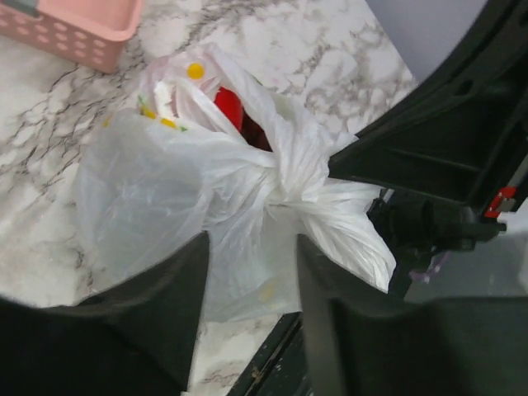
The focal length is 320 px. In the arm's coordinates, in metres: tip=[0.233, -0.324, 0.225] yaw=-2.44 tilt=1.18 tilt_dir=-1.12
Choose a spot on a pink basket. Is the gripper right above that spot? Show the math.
Pink basket: at (87, 32)
Going straight down, the gripper lands at: (152, 262)
Gap right in the picture ≈ -0.082 m
Gap up in the picture ≈ 0.170 m
Picture right, in the arm's axes = (cos(yaw), sin(yaw)) = (cos(-2.44), sin(-2.44)) = (-0.764, -0.645)
Picture up, in the arm's axes = (-sin(yaw), cos(yaw)) = (0.645, -0.764)
Move = gap right × picture right + gap up × picture up = -0.082 × (-0.764, -0.645) + 0.170 × (0.645, -0.764) = (0.172, -0.077) m
New position = tip + move = (0.233, -0.324) + (0.172, -0.077) = (0.405, -0.401) m
Length of the move = √(0.172² + (-0.077)²) = 0.188 m
Lined up (within 0.02 m)? 0.188 ≥ 0.02, so no
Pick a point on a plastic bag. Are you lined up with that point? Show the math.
Plastic bag: at (157, 183)
Going straight down, the gripper lands at: (152, 262)
Gap right in the picture ≈ -0.032 m
Gap up in the picture ≈ 0.040 m
Picture right, in the arm's axes = (cos(yaw), sin(yaw)) = (cos(-2.44), sin(-2.44)) = (-0.764, -0.645)
Picture up, in the arm's axes = (-sin(yaw), cos(yaw)) = (0.645, -0.764)
Move = gap right × picture right + gap up × picture up = -0.032 × (-0.764, -0.645) + 0.040 × (0.645, -0.764) = (0.050, -0.010) m
New position = tip + move = (0.233, -0.324) + (0.050, -0.010) = (0.283, -0.334) m
Length of the move = √(0.050² + (-0.010)²) = 0.051 m
Lined up (within 0.02 m)? 0.051 ≥ 0.02, so no
